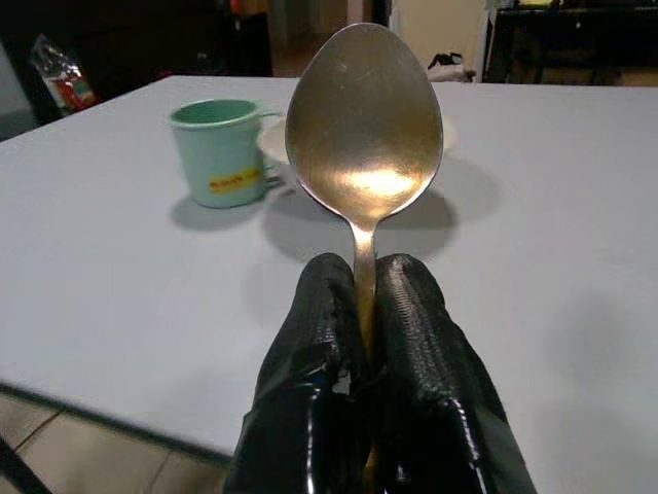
Give the pixel coordinates of the mug. If something is missing from the image, reply 'unknown'.
(218, 151)
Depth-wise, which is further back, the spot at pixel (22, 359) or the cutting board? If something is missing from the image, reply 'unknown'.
unknown
spoon visible?
Yep
